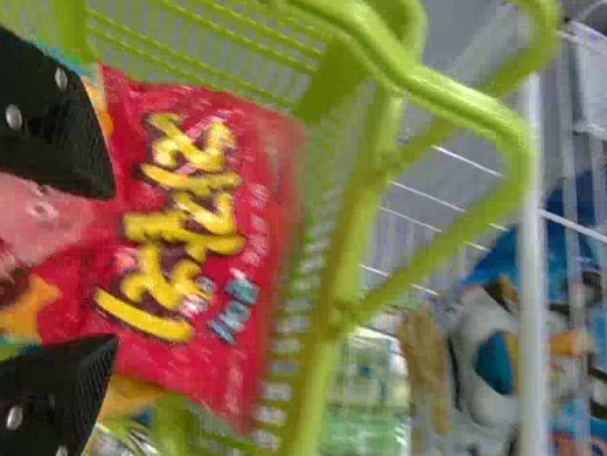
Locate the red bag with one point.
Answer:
(190, 226)

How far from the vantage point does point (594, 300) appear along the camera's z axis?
39.9 centimetres

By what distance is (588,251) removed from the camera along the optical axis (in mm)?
411

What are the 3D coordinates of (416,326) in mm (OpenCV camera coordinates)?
(113, 99, 535)

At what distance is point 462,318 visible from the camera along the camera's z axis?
476mm

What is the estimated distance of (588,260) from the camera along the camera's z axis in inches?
16.12

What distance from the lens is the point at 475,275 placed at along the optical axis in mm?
511

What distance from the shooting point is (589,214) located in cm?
41.9

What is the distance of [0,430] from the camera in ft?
0.394

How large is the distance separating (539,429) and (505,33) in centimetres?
30.5

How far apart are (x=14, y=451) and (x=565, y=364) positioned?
382 millimetres

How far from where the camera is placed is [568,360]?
39.3 cm

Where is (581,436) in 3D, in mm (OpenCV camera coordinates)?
(196, 146, 366)
